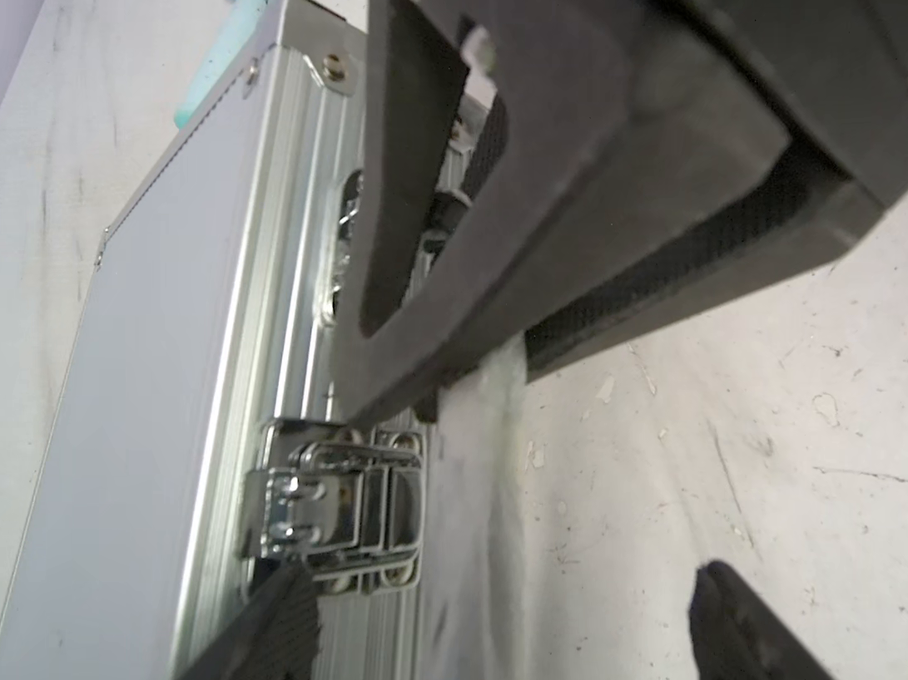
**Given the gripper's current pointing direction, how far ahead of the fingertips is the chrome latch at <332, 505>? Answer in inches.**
Approx. 0.5 in.

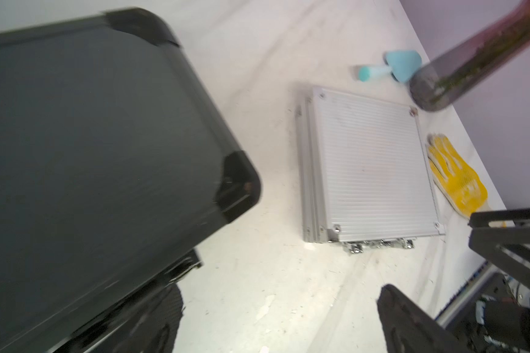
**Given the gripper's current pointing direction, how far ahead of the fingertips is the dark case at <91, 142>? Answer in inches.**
Approx. 3.5 in.

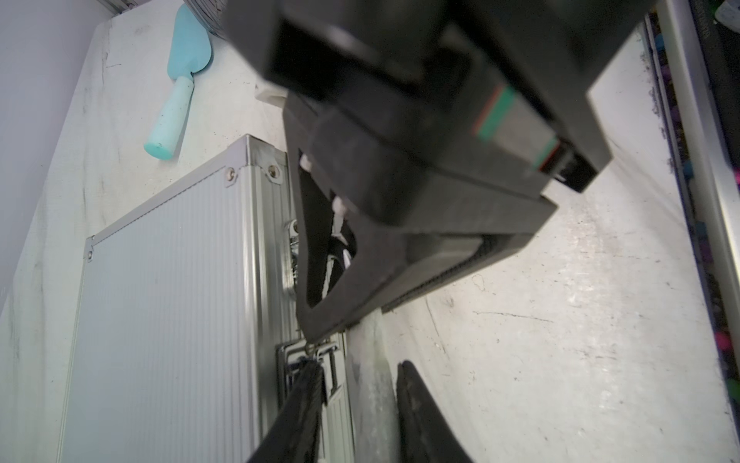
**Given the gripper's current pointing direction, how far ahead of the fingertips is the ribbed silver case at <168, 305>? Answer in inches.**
Approx. 1.7 in.

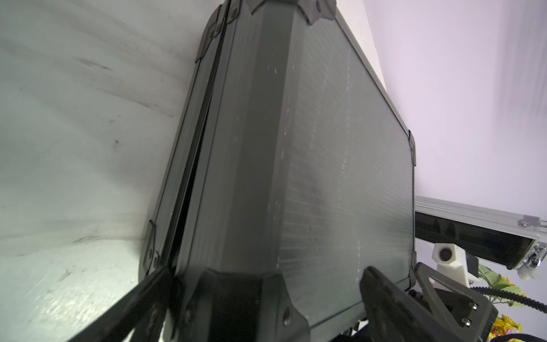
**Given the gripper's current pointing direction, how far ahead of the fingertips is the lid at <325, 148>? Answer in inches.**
Approx. 2.4 in.

